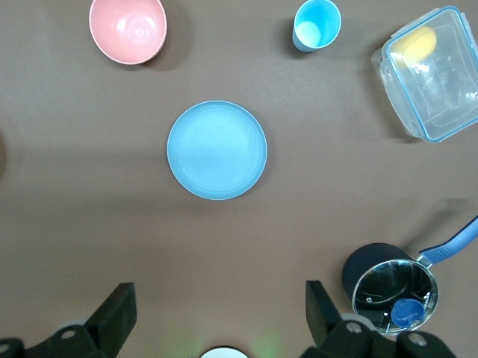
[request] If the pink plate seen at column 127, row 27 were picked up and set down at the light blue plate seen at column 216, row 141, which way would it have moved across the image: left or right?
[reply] Right.
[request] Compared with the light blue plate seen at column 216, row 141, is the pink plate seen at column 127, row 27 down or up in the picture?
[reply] Up.
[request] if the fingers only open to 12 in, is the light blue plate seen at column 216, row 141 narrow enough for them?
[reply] Yes.
